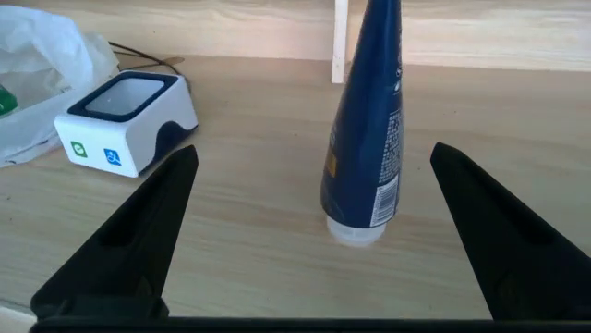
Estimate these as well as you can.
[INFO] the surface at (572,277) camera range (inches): 2.6
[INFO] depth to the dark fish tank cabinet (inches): dark fish tank cabinet not visible
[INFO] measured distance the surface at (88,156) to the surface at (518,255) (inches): 14.2
